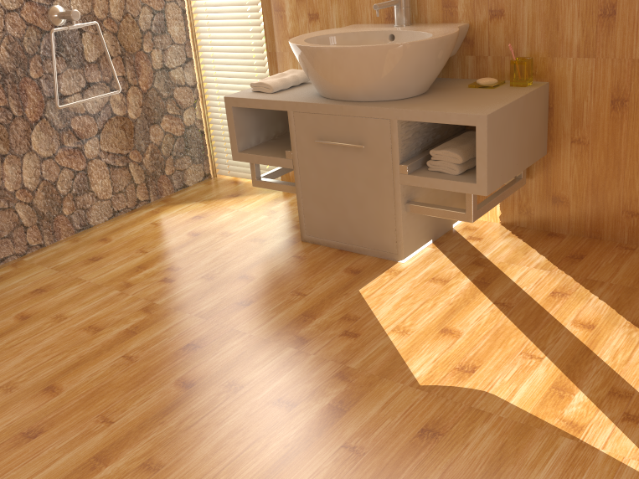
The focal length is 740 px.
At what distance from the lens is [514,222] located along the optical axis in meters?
2.95

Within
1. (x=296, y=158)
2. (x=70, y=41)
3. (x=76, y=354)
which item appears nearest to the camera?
(x=76, y=354)

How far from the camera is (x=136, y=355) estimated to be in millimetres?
2267

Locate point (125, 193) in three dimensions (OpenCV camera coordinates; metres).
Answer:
(-0.91, -0.21, 3.46)

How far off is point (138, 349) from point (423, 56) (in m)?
1.34

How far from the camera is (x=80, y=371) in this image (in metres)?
2.21

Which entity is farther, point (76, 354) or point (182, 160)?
point (182, 160)

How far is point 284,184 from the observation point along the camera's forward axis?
2.98 meters

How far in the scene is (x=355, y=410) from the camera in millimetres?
1909

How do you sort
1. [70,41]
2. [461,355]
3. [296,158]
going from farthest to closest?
[70,41]
[296,158]
[461,355]

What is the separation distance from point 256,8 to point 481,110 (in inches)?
56.1

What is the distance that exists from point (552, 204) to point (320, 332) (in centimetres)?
111

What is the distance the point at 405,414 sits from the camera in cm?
187

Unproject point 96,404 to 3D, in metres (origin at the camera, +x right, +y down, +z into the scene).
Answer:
(-0.62, 0.46, 2.04)

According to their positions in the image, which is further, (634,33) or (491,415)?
(634,33)

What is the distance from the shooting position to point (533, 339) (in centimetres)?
215

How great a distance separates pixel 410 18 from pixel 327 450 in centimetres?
181

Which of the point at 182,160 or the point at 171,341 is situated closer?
the point at 171,341

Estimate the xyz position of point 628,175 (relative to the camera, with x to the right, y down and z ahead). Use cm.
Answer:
(108, -22, 261)

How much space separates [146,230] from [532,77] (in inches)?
67.9

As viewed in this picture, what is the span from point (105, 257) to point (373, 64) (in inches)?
53.1

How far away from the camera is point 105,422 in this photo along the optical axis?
1955 mm

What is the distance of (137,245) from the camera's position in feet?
10.2
